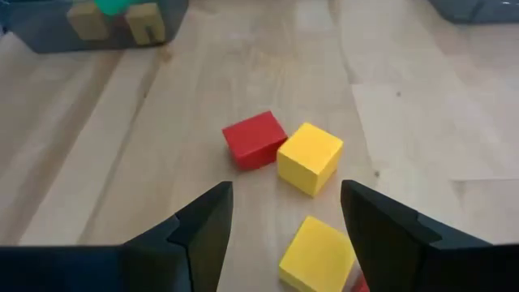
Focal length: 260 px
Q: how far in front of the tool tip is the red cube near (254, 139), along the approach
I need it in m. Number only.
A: 0.072
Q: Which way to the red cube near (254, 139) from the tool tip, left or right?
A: left
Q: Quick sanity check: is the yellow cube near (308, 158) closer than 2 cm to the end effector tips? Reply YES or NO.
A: NO.
